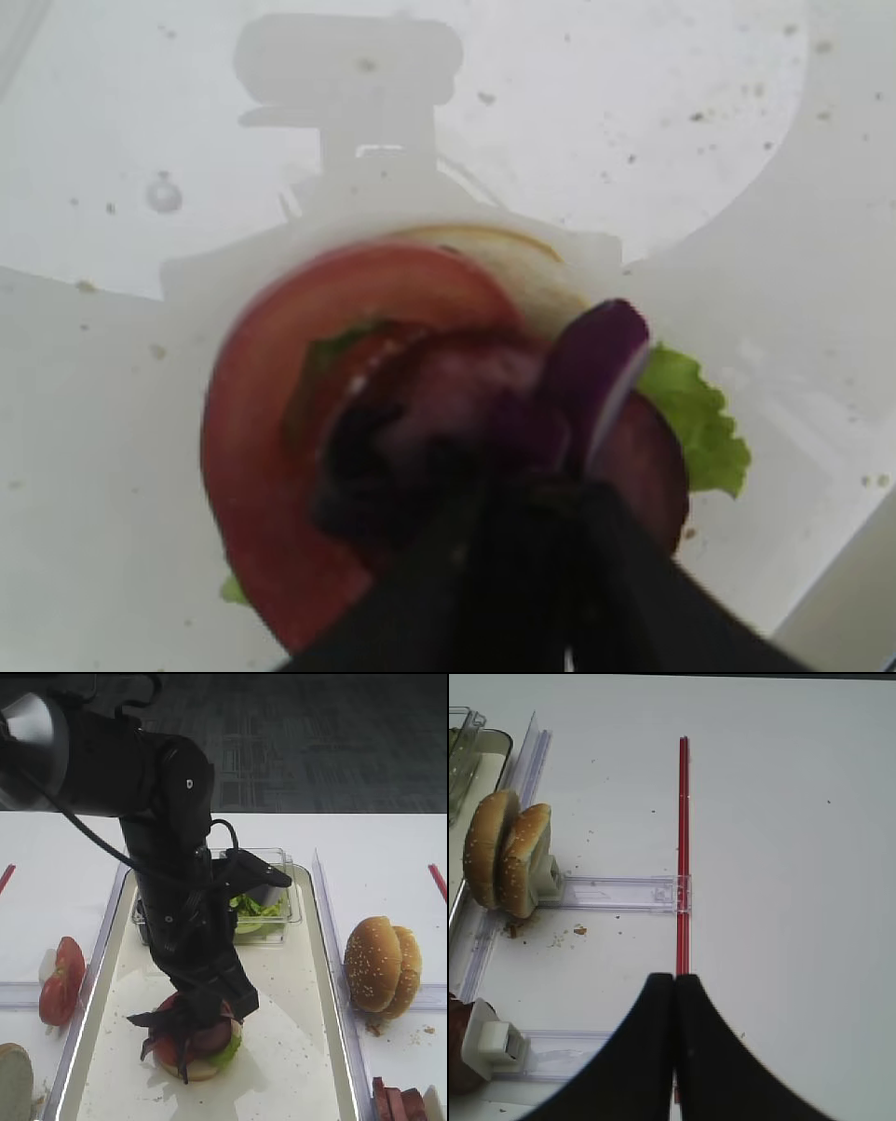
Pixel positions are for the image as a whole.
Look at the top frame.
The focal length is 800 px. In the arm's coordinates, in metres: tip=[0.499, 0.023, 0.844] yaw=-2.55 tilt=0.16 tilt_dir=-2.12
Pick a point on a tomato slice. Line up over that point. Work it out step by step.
Tomato slice: at (263, 425)
Where the gripper would land: (533, 540)
Gap right in the image ~ -0.042 m
Gap up in the image ~ 0.010 m
Image right, in the arm's axes = (cos(yaw), sin(yaw)) = (cos(-2.55), sin(-2.55)) = (-0.830, -0.558)
Image up, in the arm's axes = (-sin(yaw), cos(yaw)) = (0.558, -0.830)
Move = gap right * image right + gap up * image up = -0.042 * (-0.830, -0.558) + 0.010 * (0.558, -0.830) = (0.040, 0.015) m
New position = tip + move = (0.499, 0.023) + (0.040, 0.015) = (0.539, 0.038) m
Distance to move = sqrt(0.040**2 + 0.015**2) = 0.043 m
Lined up before the move (within 0.02 m)? 0.043 >= 0.02, so no
